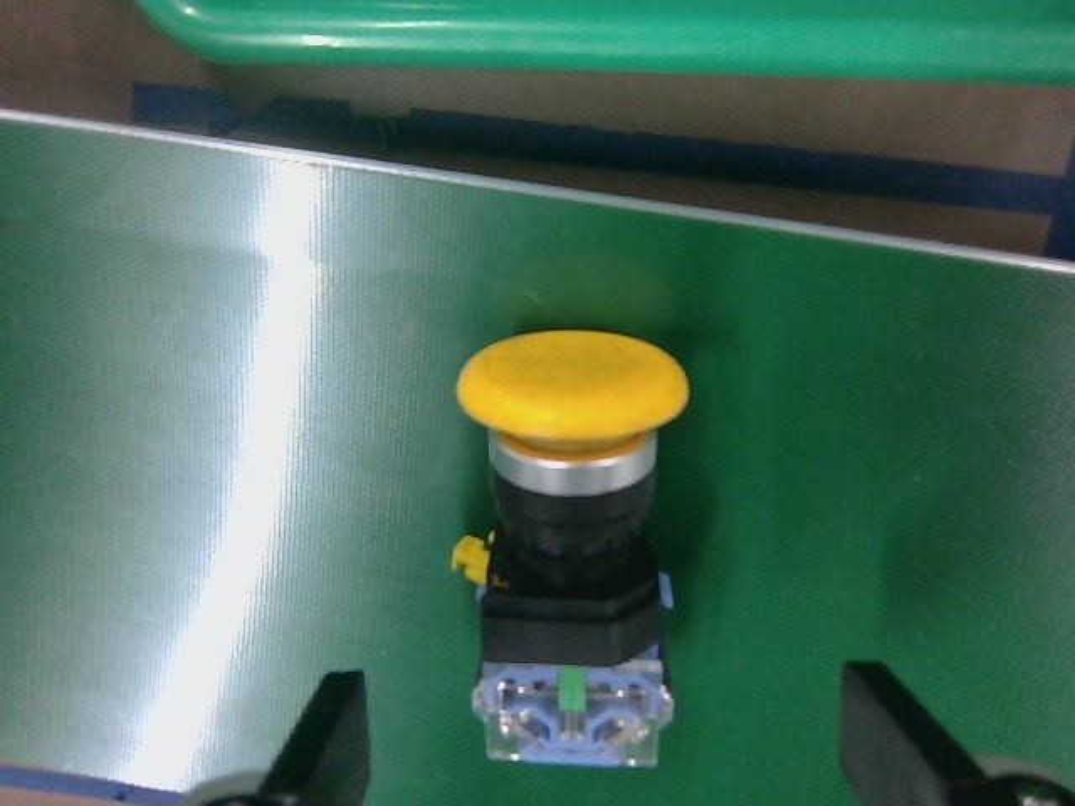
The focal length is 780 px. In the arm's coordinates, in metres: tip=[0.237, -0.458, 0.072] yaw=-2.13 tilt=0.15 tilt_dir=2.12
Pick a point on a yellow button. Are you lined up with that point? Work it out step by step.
Yellow button: pixel (568, 390)
Spot straight below the gripper: (598, 684)
Offset right in the image ≈ -0.006 m
Offset up in the image ≈ 0.064 m
Image right, in the arm's axes = (cos(yaw), sin(yaw)) = (cos(-2.13), sin(-2.13)) = (-0.531, -0.848)
Image up, in the arm's axes = (-sin(yaw), cos(yaw)) = (0.848, -0.531)
Move = offset right × image right + offset up × image up = -0.006 × (-0.531, -0.848) + 0.064 × (0.848, -0.531) = (0.057, -0.029) m
New position = tip + move = (0.237, -0.458) + (0.057, -0.029) = (0.294, -0.487) m
Length of the move = √(0.057² + (-0.029)²) = 0.064 m
Lined up (within 0.02 m)? 0.064 ≥ 0.02, so no
